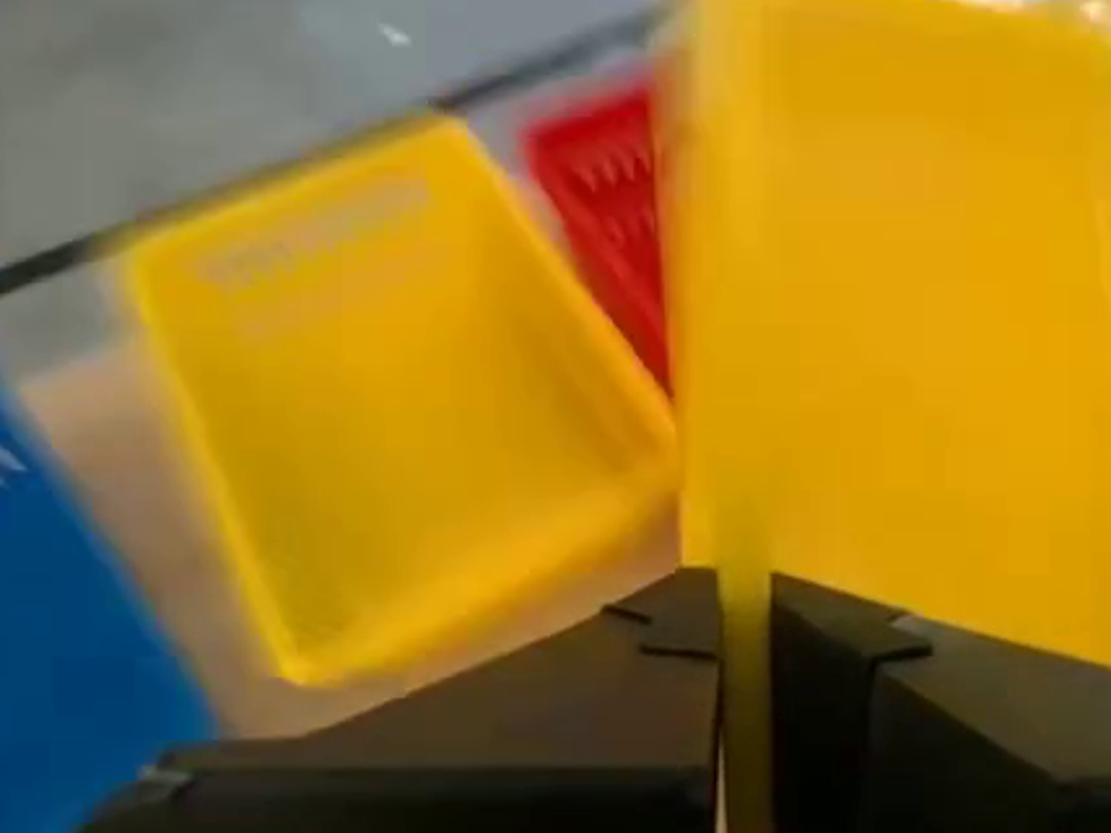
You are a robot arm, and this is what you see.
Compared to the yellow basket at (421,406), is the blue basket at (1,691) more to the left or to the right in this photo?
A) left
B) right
A
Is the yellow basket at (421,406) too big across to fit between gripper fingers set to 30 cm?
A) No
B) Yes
A
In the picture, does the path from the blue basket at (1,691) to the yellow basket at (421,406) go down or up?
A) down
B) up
B
